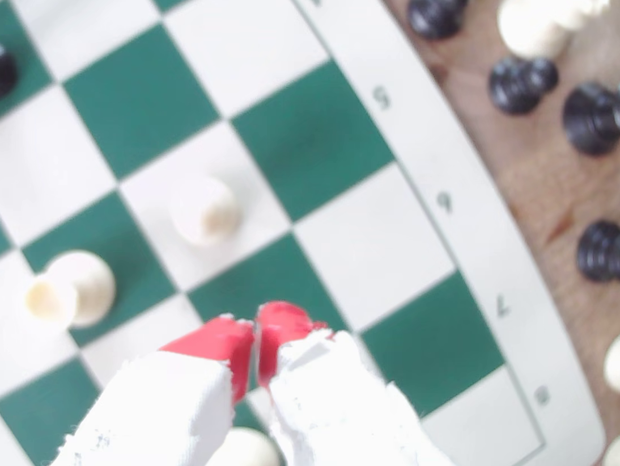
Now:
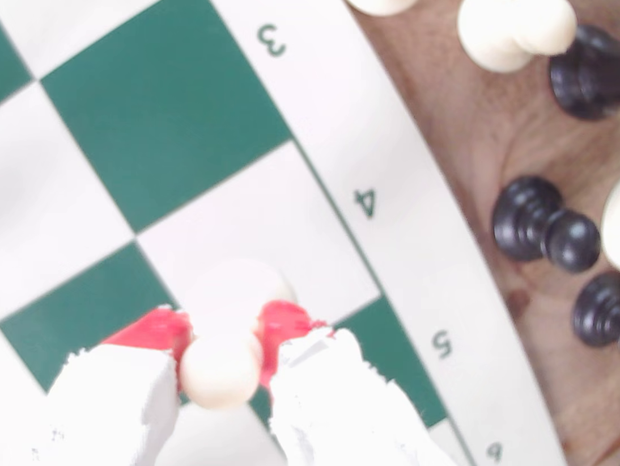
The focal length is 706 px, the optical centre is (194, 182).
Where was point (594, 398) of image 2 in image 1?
[527, 171]
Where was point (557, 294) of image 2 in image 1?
[469, 73]
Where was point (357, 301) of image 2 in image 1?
[311, 63]
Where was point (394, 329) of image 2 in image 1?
[341, 85]
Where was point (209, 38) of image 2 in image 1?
out of view
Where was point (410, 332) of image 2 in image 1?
[353, 88]
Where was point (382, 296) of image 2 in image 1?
[329, 60]
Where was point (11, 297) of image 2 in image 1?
[72, 65]
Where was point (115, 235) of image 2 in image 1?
[147, 19]
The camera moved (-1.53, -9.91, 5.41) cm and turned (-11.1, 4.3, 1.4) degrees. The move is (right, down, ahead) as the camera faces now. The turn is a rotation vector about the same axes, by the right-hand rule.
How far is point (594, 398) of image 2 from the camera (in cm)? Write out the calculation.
In image 1: (527, 171)
Lens distortion: too large to triangulate
Depth by eye ≈ 14.3 cm
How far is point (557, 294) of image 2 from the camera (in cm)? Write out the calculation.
In image 1: (469, 73)
Lens distortion: too large to triangulate
Depth by eye ≈ 13.9 cm
